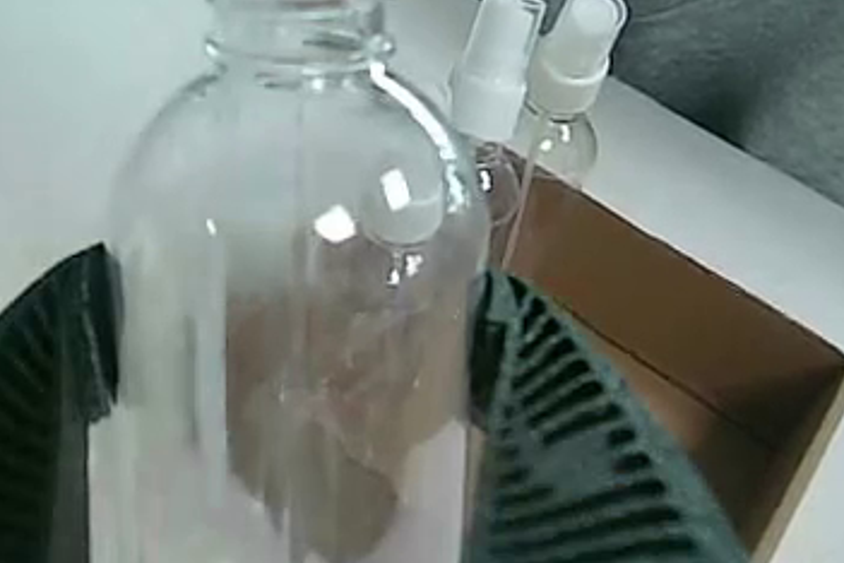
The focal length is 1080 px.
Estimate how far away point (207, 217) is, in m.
0.120
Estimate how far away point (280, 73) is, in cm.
12.1
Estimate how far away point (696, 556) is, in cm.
8.3
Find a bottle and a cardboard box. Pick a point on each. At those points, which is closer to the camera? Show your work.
Bottle: pixel (296, 244), depth ≈ 12.0 cm
Cardboard box: pixel (741, 381), depth ≈ 36.9 cm
Comparison: 12.0 < 36.9
Closer: bottle
